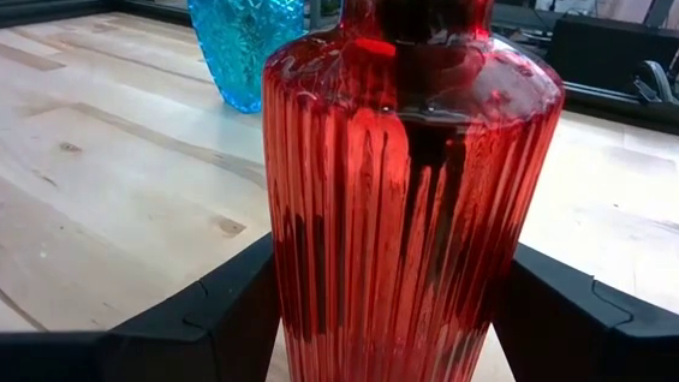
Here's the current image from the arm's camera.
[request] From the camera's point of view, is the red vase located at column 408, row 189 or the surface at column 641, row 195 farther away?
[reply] Between the red vase located at column 408, row 189 and the surface at column 641, row 195, the one that lies farther from the camera is the surface at column 641, row 195.
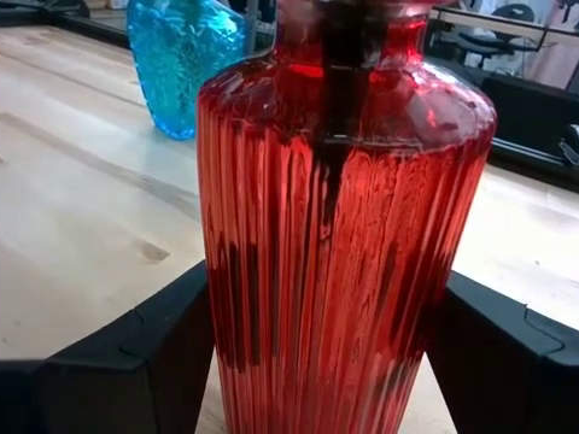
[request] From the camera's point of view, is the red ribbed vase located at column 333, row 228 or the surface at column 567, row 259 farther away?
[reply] Between the red ribbed vase located at column 333, row 228 and the surface at column 567, row 259, the one that lies farther from the camera is the surface at column 567, row 259.
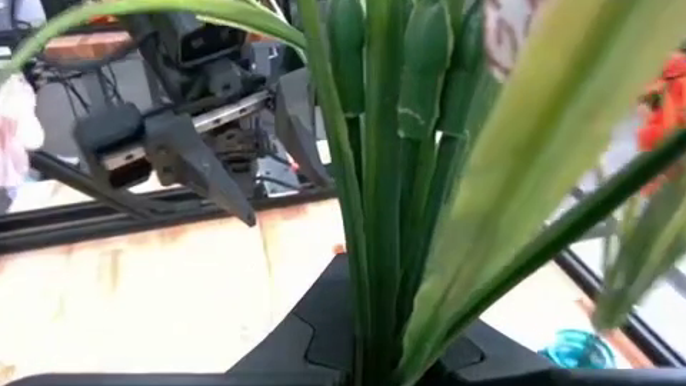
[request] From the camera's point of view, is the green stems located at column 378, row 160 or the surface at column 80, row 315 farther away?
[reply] Between the green stems located at column 378, row 160 and the surface at column 80, row 315, the one that lies farther from the camera is the surface at column 80, row 315.
